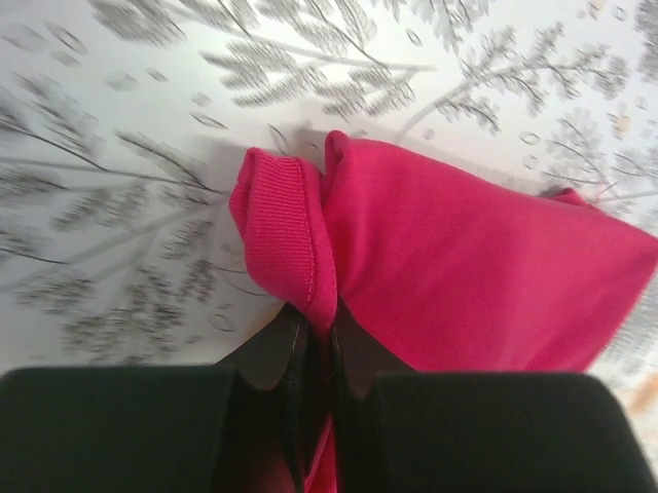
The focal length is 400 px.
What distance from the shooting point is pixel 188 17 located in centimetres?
10.5

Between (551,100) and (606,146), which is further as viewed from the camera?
(606,146)

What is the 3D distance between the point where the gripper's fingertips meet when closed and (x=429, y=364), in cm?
6.1

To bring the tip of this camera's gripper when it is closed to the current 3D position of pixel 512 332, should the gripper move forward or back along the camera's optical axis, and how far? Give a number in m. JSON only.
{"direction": "forward", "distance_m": 0.035}

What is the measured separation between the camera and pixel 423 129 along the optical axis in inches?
5.88

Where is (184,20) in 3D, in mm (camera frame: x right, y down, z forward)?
(-36, -61, 105)

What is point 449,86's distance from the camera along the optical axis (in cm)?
14.7

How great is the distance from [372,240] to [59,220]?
96 mm

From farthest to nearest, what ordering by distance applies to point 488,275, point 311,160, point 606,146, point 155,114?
point 606,146 > point 488,275 > point 311,160 > point 155,114

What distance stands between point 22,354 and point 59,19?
3.69 inches

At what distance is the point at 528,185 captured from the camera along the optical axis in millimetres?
185

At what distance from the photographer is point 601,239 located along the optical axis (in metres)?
0.194

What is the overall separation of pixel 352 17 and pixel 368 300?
0.095 meters

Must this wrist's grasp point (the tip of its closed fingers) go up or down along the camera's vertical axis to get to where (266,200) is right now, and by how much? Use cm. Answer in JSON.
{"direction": "up", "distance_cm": 3.2}

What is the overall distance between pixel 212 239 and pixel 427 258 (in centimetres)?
7.9

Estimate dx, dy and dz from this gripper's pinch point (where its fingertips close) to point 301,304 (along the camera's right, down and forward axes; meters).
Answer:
(-0.004, -0.002, -0.033)

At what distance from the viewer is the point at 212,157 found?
0.398 feet

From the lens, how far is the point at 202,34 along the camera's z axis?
108 millimetres

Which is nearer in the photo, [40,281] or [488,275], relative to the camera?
[40,281]

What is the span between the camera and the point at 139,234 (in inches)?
4.75

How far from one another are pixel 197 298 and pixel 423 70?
111mm

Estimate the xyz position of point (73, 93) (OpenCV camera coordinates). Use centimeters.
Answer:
(-6.3, -4.0, 10.1)

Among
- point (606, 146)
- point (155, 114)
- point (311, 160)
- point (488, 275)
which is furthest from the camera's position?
point (606, 146)

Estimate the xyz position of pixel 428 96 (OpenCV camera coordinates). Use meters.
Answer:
(0.039, -0.056, 0.145)

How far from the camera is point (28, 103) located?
9.8cm

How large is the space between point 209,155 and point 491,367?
155 millimetres
